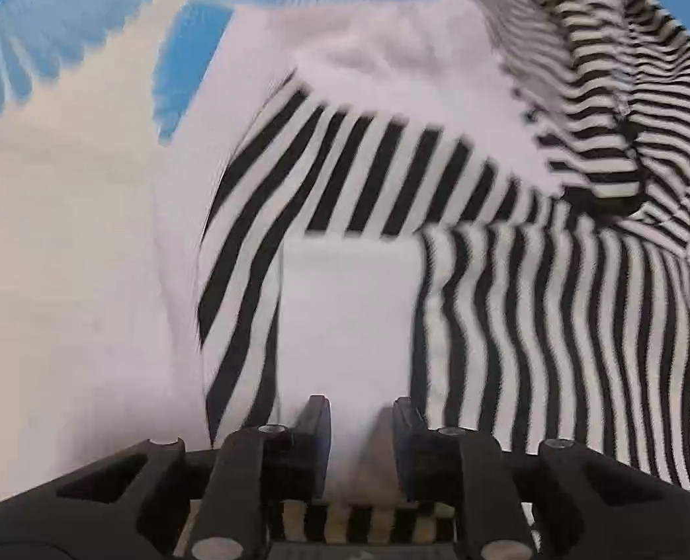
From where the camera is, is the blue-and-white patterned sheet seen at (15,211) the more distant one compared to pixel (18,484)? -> Yes.
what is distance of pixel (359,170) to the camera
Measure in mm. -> About 229 millimetres.
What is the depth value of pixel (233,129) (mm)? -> About 220 millimetres.
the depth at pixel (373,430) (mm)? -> About 183 millimetres.
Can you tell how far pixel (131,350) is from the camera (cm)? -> About 17.8 centimetres.
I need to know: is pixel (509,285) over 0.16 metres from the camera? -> Yes.
